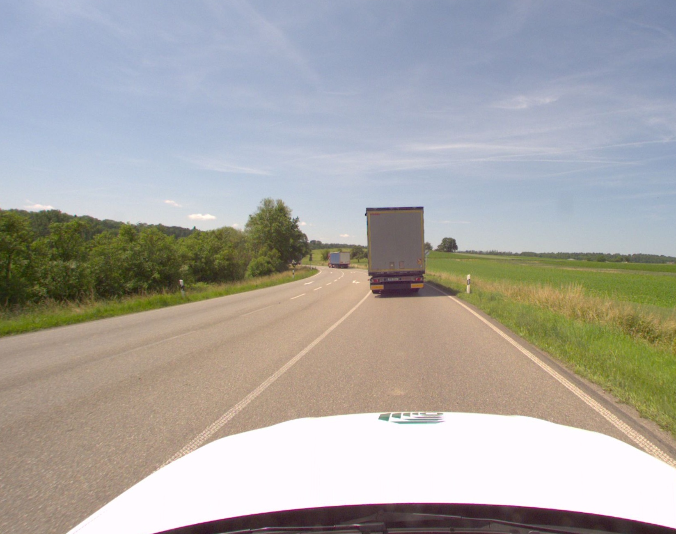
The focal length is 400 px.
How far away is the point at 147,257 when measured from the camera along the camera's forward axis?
29.3m

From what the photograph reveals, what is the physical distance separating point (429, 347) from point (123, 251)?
28965 mm

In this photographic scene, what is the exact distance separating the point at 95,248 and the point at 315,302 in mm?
15564

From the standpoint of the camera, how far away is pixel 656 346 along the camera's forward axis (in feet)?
20.5

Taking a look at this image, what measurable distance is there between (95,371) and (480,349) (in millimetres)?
5990

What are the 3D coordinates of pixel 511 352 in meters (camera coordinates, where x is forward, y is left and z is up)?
(6.33, -2.94, -1.43)

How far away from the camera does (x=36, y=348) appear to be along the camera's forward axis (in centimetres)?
880

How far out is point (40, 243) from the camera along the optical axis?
21786 millimetres

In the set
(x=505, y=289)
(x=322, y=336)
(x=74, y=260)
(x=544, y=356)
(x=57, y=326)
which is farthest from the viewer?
(x=74, y=260)

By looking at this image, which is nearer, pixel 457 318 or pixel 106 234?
pixel 457 318

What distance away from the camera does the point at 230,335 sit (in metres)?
9.38

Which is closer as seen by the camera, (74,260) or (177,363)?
(177,363)

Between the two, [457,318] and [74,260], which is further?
[74,260]

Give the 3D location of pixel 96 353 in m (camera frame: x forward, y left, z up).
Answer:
(8.03, 4.21, -1.53)

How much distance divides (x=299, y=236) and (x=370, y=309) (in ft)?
228

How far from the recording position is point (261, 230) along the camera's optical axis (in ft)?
250

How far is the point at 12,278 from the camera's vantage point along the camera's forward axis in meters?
20.0

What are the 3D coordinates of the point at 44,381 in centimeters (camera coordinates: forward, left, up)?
(618, 386, -152)

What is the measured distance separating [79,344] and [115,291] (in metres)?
18.6

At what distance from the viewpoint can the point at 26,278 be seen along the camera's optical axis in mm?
22112

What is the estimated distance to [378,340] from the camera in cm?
795

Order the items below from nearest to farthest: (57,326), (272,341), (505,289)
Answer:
1. (272,341)
2. (57,326)
3. (505,289)

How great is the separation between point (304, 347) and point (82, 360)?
142 inches
